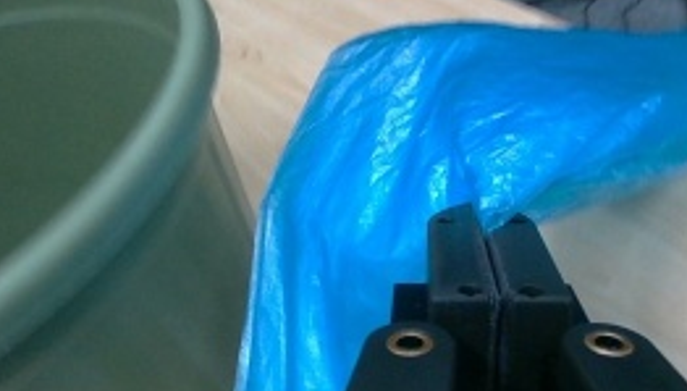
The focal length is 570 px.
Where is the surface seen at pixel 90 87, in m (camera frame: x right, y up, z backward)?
(-0.112, 0.048, -0.275)

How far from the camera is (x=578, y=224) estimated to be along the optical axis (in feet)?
1.092

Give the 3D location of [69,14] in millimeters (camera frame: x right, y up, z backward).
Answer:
(-113, 75, -259)

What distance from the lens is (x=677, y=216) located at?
12.61 inches

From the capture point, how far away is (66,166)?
11.82 inches

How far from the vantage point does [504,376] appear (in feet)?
0.251

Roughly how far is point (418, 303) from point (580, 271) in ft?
0.841

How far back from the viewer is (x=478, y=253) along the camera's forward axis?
9.2 centimetres

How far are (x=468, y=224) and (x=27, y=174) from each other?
0.855 ft

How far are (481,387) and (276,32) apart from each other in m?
0.503

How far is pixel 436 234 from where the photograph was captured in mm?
100

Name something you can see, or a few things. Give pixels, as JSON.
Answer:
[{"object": "bag", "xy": [494, 111]}]

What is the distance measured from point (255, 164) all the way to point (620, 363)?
0.380 m

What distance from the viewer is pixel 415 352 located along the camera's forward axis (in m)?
0.069

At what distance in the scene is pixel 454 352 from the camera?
0.224ft
